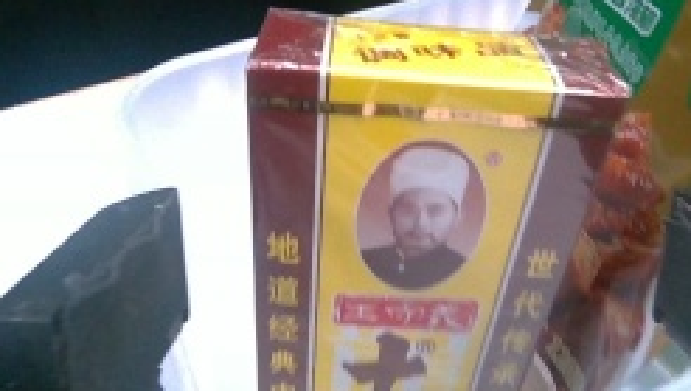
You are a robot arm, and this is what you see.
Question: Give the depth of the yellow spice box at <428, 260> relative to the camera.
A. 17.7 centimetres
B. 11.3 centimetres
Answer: B

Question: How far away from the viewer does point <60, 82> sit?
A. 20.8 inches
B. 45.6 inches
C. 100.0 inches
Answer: B

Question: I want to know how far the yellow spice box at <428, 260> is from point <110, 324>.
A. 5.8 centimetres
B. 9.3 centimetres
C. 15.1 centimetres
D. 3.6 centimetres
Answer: A

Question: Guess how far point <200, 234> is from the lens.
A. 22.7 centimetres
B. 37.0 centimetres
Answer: A

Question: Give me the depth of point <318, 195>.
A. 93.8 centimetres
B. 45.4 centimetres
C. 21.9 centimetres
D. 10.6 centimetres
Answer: D

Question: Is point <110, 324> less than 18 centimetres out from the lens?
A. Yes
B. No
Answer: A

